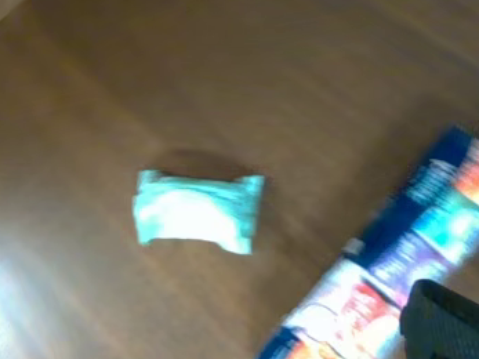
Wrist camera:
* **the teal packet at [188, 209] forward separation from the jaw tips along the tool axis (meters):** 0.276
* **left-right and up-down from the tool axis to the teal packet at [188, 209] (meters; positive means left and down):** (-0.001, 0.160)
